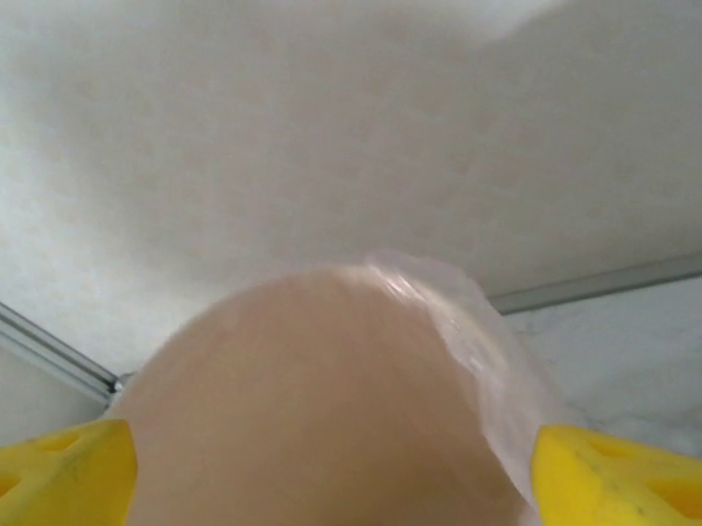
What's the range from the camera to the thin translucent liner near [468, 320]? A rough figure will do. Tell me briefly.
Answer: The thin translucent liner near [468, 320] sits about 9 inches away.
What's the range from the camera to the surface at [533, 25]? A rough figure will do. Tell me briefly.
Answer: The surface at [533, 25] sits about 14 inches away.
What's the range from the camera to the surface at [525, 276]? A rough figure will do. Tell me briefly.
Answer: The surface at [525, 276] sits about 23 inches away.
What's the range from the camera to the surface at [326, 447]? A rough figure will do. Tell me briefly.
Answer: The surface at [326, 447] sits about 16 inches away.
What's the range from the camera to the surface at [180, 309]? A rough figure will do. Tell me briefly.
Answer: The surface at [180, 309] sits about 27 inches away.
